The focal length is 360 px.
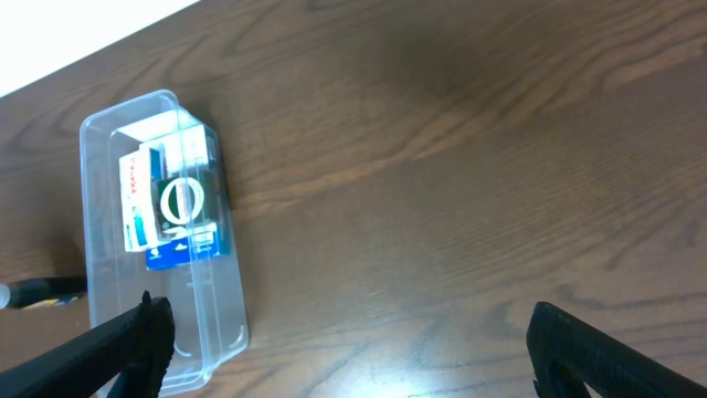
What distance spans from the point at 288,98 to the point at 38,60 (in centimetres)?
41.5

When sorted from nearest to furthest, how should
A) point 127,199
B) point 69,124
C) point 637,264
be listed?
point 637,264, point 127,199, point 69,124

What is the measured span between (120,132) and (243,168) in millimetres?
153

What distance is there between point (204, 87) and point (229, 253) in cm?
24.1

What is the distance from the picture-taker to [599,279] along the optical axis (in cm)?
36.1

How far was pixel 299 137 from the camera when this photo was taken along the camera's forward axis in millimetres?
462

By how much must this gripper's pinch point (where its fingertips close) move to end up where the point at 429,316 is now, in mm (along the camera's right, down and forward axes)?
(87, 96, 297)

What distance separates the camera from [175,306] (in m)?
0.462

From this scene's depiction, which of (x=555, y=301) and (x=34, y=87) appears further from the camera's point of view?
(x=34, y=87)

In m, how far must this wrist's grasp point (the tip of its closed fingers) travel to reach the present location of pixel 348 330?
0.335

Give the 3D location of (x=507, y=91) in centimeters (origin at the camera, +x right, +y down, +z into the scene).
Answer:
(18.2, -12.3, 41.2)

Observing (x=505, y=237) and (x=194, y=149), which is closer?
(x=505, y=237)

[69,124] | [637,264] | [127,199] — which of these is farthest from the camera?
[69,124]

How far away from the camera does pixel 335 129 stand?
0.452m

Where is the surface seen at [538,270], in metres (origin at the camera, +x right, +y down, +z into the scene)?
(0.198, 0.077, 0.375)

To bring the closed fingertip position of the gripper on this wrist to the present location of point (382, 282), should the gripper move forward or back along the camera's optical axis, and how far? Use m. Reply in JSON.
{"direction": "forward", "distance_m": 0.314}

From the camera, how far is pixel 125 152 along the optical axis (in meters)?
0.455

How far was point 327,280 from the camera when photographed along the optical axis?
0.424 metres

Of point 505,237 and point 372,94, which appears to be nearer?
point 505,237

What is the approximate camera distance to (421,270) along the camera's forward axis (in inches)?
15.82

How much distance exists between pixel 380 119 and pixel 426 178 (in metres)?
0.093

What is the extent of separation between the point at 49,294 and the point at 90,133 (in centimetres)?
21.2

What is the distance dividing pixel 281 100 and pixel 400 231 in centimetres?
23.4

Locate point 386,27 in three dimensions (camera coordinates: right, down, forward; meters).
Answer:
(0.046, -0.219, 0.459)

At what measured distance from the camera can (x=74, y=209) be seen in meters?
0.525

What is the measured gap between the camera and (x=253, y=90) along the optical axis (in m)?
0.488

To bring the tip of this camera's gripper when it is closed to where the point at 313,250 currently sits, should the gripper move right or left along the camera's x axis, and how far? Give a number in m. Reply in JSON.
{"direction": "left", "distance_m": 0.044}
